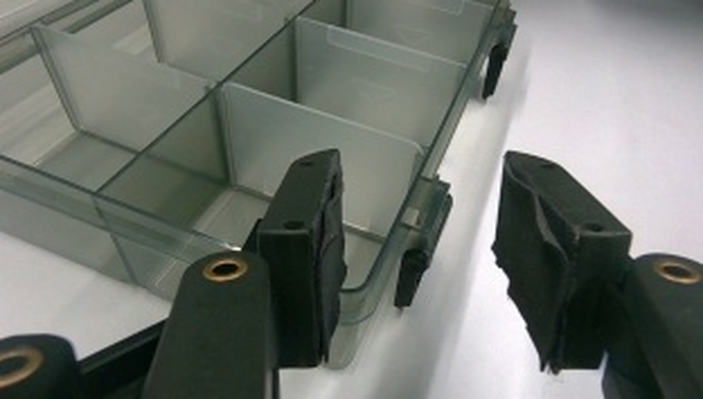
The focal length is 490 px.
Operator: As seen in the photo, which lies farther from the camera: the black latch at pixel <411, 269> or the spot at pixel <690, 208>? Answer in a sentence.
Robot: As for the black latch at pixel <411, 269> and the spot at pixel <690, 208>, the farther away is the spot at pixel <690, 208>.
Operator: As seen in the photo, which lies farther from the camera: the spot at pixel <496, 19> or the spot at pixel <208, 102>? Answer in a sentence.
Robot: As for the spot at pixel <496, 19> and the spot at pixel <208, 102>, the farther away is the spot at pixel <496, 19>.
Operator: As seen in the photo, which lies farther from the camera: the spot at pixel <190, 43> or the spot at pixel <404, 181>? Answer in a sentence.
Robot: As for the spot at pixel <190, 43> and the spot at pixel <404, 181>, the farther away is the spot at pixel <190, 43>.
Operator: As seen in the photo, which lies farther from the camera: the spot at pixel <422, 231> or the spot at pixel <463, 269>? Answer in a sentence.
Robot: As for the spot at pixel <422, 231> and the spot at pixel <463, 269>, the farther away is the spot at pixel <463, 269>.
